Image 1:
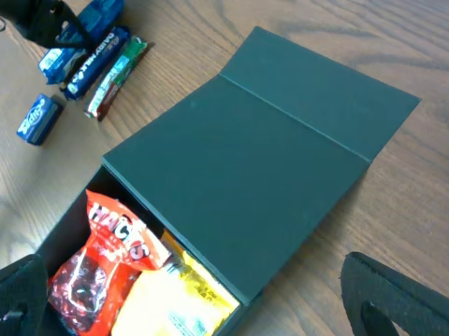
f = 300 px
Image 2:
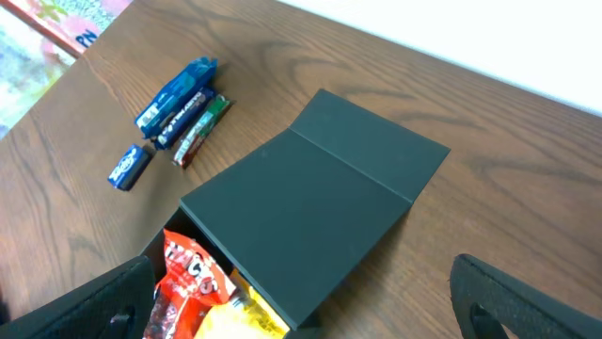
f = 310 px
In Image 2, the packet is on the left.
